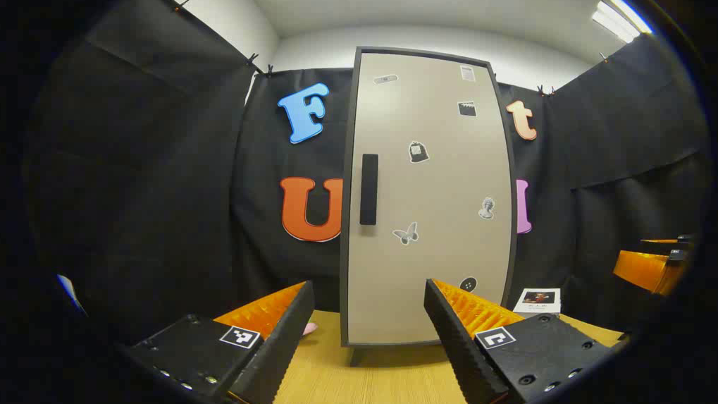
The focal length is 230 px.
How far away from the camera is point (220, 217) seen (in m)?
0.837

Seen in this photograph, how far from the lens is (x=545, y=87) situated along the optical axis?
82.4cm

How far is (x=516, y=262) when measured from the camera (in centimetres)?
76.5

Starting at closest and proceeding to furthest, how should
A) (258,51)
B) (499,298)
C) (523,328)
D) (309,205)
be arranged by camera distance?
(523,328) → (499,298) → (309,205) → (258,51)

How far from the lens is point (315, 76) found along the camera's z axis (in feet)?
3.090

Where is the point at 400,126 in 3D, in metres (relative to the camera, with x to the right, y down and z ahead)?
(0.085, -0.176, 0.434)

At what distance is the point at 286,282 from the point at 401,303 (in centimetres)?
63.7

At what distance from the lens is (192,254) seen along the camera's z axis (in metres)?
0.696

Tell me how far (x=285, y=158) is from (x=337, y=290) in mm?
667

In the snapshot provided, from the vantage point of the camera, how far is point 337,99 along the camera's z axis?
92.6cm

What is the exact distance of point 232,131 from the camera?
0.866m

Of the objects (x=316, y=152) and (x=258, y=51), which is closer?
(x=316, y=152)

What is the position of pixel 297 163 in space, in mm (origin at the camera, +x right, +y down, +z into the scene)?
(-262, -182, 915)

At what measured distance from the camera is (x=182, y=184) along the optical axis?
2.193 ft

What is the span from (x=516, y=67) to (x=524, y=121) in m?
0.802

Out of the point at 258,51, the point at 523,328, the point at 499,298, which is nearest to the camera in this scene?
the point at 523,328

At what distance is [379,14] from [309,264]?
217.4 centimetres

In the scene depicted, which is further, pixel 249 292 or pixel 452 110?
pixel 249 292

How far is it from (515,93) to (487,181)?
894mm

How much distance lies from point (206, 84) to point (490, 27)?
2.146 m

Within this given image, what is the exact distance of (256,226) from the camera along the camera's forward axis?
2.948ft

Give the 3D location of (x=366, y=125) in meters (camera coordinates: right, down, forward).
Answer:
(0.014, -0.179, 0.438)

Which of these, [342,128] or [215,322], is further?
[342,128]
